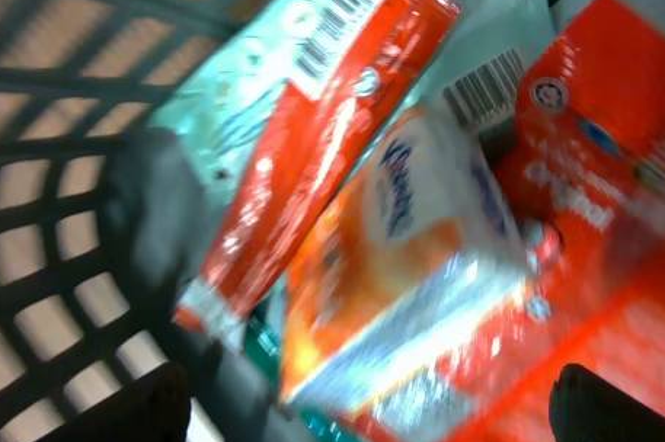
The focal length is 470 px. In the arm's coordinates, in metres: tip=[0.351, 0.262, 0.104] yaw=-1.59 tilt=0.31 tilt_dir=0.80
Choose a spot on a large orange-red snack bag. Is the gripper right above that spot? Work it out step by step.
Large orange-red snack bag: at (383, 16)
Where the gripper would land: (377, 350)
Error right in the image ≈ -0.004 m
Error up in the image ≈ 0.077 m
Image right, in the arm's axes = (cos(yaw), sin(yaw)) = (cos(-1.59), sin(-1.59)) = (-0.019, -1.000)
Image up, in the arm's axes = (-sin(yaw), cos(yaw)) = (1.000, -0.019)
Move = error right · image right + error up · image up = -0.004 · (-0.019, -1.000) + 0.077 · (1.000, -0.019) = (0.077, 0.003) m
Goal = tip + move = (0.351, 0.262) + (0.077, 0.003) = (0.428, 0.265) m
Distance to move = √(0.077² + 0.003²) = 0.077 m
Lined up (within 0.02 m)? 0.077 ≥ 0.02, so no
